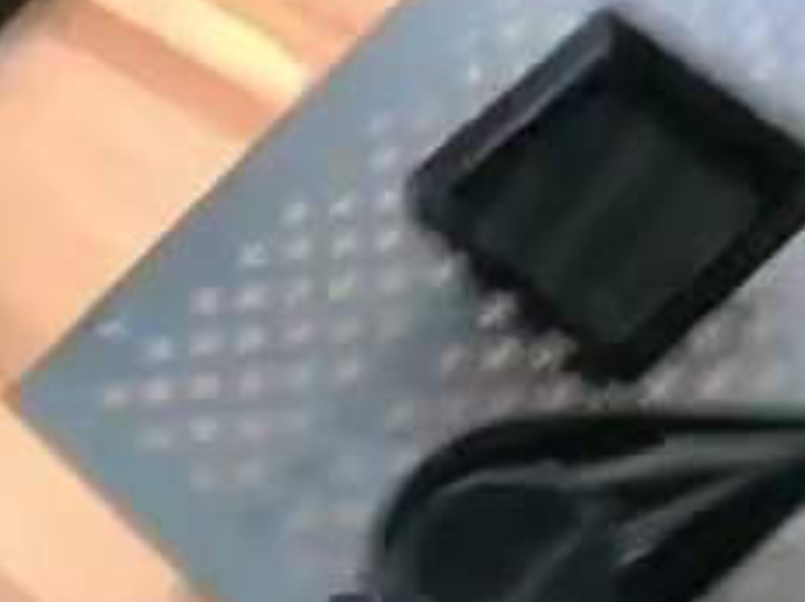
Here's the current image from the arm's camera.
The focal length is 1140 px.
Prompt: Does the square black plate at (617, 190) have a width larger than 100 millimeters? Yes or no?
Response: No

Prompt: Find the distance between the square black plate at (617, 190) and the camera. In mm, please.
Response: Roughly 241 millimeters.

